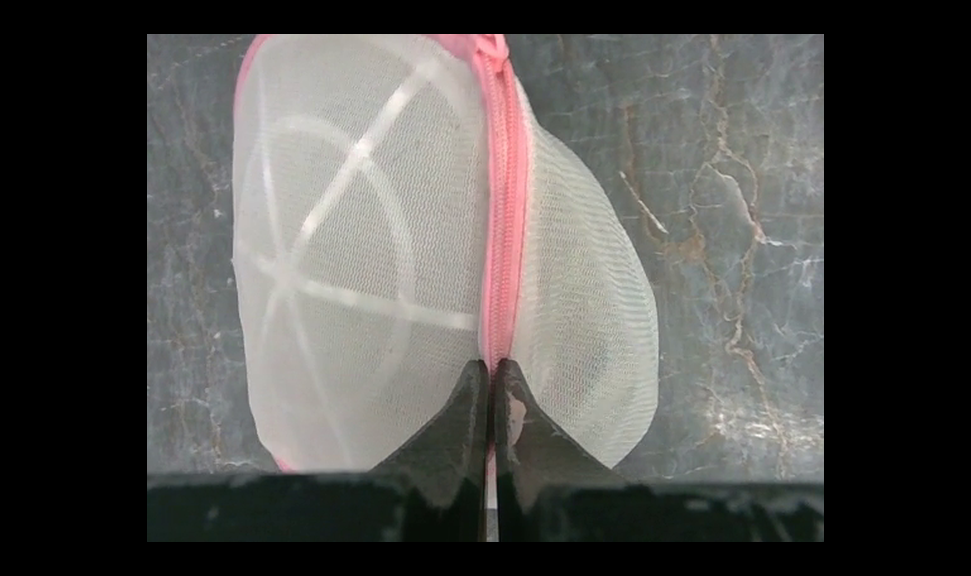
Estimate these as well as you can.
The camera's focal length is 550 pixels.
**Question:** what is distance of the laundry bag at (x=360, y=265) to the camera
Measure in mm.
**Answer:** 154 millimeters.

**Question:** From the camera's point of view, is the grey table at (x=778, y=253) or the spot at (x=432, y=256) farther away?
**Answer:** The grey table at (x=778, y=253).

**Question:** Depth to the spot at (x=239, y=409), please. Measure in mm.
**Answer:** 289 millimeters.

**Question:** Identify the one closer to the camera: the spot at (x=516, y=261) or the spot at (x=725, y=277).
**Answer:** The spot at (x=516, y=261).

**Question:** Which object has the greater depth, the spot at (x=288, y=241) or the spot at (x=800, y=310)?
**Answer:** The spot at (x=800, y=310).

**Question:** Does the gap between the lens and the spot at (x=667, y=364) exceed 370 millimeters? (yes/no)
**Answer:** No.

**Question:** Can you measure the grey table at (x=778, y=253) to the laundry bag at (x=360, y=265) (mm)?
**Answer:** 172 millimeters.

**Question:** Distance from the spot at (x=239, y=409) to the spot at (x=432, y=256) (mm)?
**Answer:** 196 millimeters.

